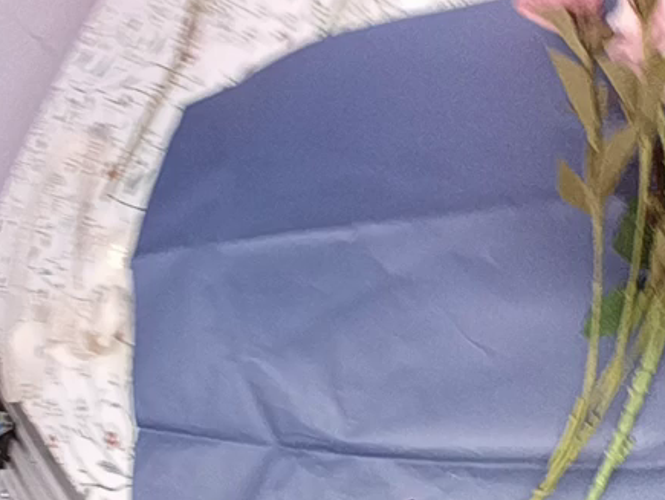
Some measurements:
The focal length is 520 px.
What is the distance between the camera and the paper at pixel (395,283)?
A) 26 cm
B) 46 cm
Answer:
A
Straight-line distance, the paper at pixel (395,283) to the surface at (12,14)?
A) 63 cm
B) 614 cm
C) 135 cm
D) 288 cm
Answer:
A
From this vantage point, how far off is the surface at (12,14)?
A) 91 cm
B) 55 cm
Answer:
B
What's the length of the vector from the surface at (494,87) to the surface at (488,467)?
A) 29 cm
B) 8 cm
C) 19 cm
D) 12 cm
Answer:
C
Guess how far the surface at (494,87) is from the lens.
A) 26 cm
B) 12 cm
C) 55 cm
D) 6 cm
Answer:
A
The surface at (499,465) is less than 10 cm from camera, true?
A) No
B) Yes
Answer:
A
